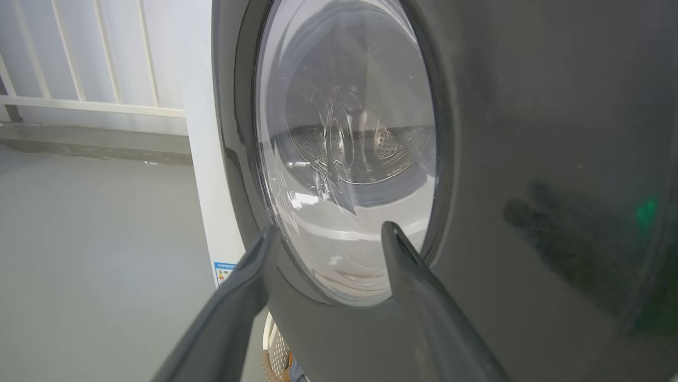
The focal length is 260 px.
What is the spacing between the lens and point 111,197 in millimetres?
939

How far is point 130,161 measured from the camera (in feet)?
3.902

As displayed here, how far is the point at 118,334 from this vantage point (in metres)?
0.523

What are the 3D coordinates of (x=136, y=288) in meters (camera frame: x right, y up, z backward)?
(-0.477, -0.254, -0.621)

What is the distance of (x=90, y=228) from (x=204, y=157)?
66.5 cm

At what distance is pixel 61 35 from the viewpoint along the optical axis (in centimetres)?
101.6

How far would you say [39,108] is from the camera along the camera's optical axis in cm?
124.3

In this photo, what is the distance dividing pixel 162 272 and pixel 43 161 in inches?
40.31

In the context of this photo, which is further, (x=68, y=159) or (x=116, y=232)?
(x=68, y=159)

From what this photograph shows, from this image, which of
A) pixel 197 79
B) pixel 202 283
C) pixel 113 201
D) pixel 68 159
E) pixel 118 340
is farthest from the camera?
pixel 68 159

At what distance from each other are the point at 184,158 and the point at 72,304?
29.14 inches

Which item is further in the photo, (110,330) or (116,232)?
(116,232)

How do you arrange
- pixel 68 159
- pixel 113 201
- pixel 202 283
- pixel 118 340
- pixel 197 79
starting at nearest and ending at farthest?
pixel 197 79, pixel 118 340, pixel 202 283, pixel 113 201, pixel 68 159

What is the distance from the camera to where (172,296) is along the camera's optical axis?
61.4 centimetres

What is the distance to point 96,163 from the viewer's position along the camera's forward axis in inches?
45.28

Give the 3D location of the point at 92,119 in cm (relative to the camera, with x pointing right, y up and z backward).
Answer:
(-120.6, 31.2, -127.5)

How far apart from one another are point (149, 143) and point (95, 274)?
0.777 metres

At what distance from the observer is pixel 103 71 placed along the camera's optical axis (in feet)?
3.613

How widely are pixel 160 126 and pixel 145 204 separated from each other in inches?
21.37

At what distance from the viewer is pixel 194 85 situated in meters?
0.385

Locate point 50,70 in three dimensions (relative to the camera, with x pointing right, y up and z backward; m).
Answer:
(-1.252, 0.492, -1.094)

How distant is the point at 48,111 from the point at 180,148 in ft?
2.446
